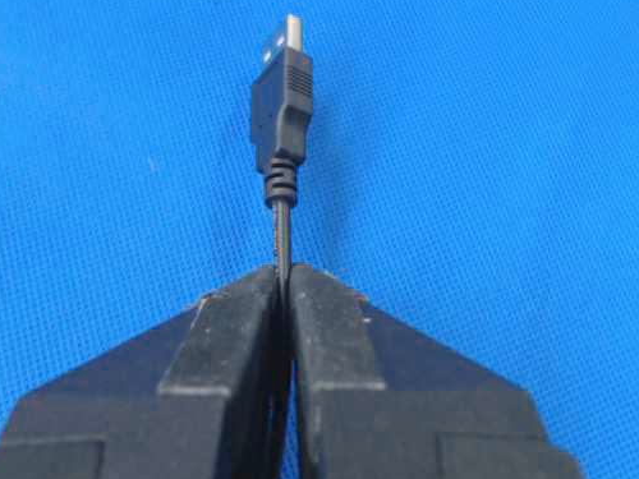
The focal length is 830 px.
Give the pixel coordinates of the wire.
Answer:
(283,229)

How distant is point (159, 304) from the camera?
0.176 metres

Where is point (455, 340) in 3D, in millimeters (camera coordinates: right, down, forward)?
(30, 22, 182)

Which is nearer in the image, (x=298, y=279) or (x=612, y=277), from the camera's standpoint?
(x=298, y=279)

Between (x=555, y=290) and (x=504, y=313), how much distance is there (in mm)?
14

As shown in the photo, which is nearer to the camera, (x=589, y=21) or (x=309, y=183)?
(x=309, y=183)

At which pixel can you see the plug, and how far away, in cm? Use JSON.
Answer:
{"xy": [283, 100], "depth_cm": 16.4}

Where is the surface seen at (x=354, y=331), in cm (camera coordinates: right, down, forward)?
(0.5, 1.2, 11.0)

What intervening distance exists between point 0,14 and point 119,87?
0.115ft

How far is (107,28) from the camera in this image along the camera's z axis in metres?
0.207

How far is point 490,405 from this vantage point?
7.9 centimetres

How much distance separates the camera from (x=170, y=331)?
4.31 inches

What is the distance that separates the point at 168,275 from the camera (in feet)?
0.591

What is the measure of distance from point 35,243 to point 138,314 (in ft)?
0.094

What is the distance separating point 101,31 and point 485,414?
0.530 ft

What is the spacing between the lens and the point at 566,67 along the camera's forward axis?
218 mm

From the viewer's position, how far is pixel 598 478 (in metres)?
0.172

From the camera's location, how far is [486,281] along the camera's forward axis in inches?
7.48

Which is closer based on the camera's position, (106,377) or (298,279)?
(106,377)
